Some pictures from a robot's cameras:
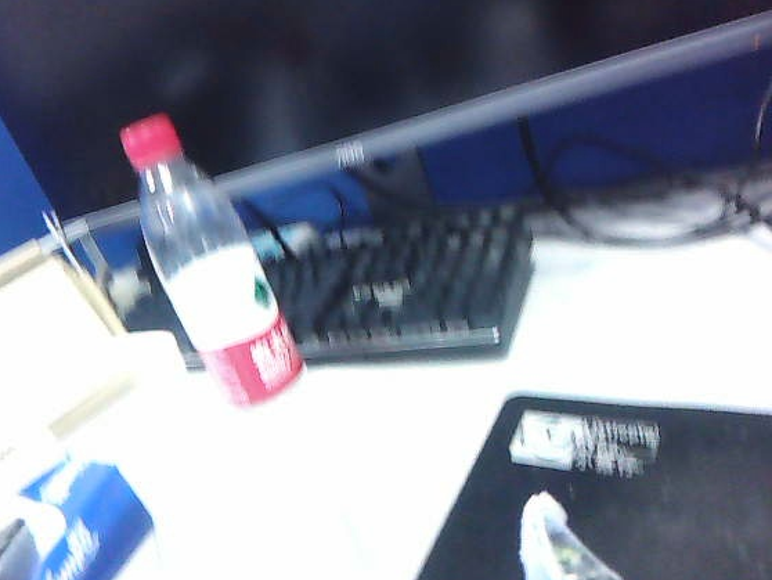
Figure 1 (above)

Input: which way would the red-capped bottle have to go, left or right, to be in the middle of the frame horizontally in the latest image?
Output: right
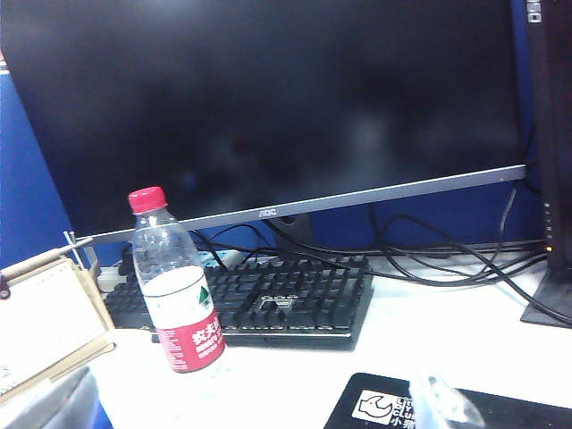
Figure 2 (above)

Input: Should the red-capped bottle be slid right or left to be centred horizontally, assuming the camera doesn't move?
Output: right
